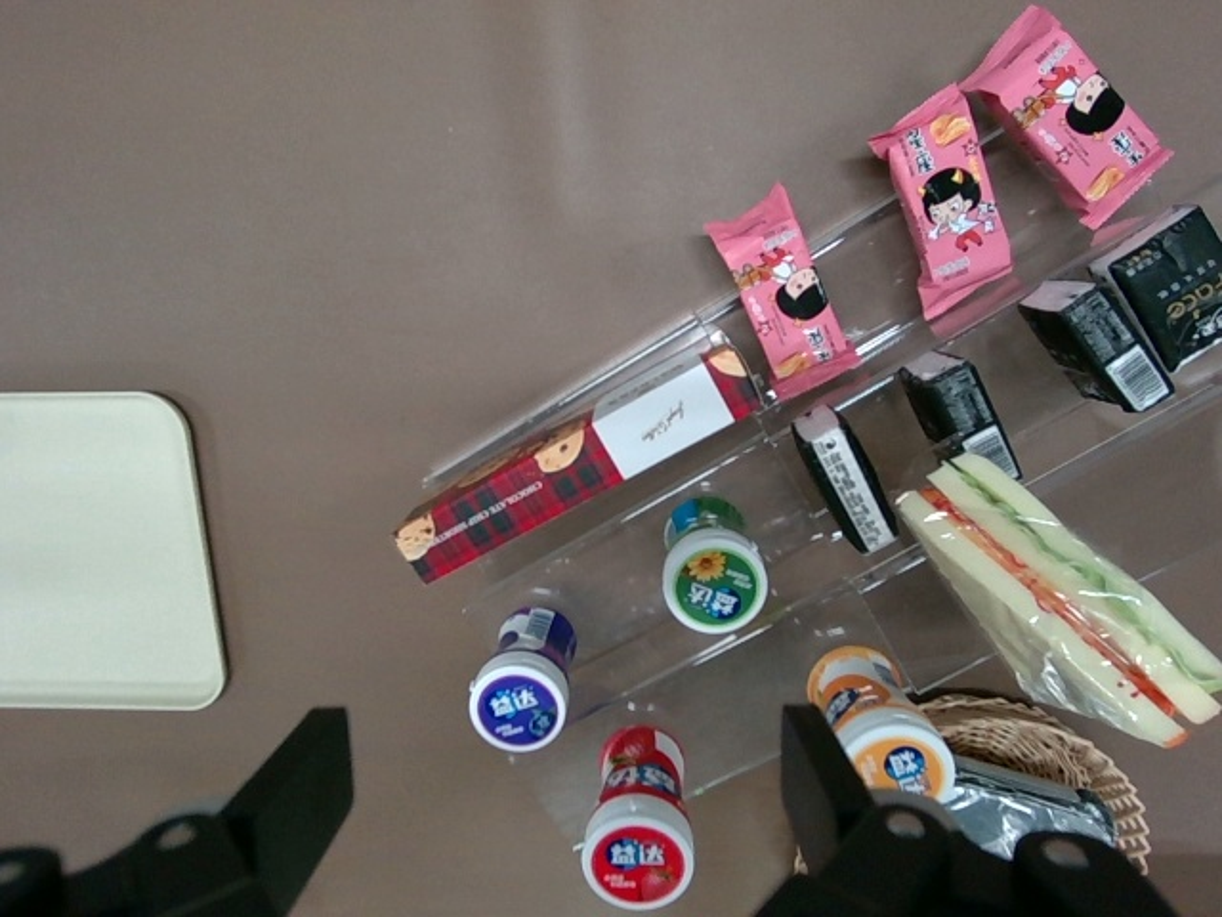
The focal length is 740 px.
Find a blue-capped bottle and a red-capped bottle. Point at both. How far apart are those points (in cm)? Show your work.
Blue-capped bottle: at (518, 696), depth ~ 40.7 cm
Red-capped bottle: at (638, 843), depth ~ 35.3 cm
Gap in the image plane ~ 8.5 cm
Depth gap = 40.7 - 35.3 = 5.4 cm
Straight-line distance = sqrt(gap in the image plane**2 + depth gap**2) = sqrt(8.5**2 + 5.4**2) = 10.1 cm
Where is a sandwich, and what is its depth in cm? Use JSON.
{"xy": [1068, 598], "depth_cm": 33.1}
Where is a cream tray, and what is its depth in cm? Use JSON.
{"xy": [96, 556], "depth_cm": 58.9}
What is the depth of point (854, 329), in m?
0.516
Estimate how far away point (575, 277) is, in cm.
52.0
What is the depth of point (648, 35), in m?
0.482
